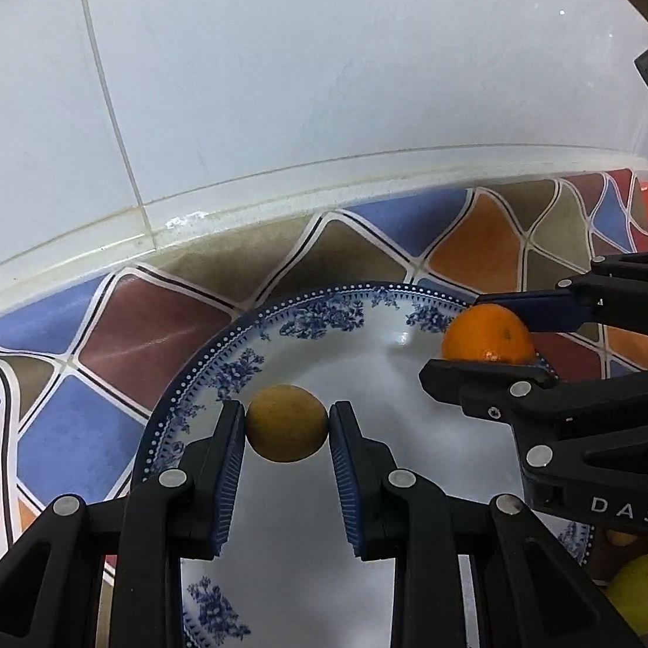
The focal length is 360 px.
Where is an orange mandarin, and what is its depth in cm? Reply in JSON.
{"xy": [487, 334], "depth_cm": 12.0}
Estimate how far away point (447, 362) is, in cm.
12.2
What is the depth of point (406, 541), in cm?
6.4
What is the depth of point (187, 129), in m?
0.15
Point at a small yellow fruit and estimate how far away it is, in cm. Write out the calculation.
Position in the image: (287, 421)
Opposite edges: (286, 384), (286, 463)
Span in the image = 463 − 384 = 79 px
True span ≈ 2.7 cm
Depth = focal length × true span / span in the image = 360 × 2.7 / 79 = 12.3 cm
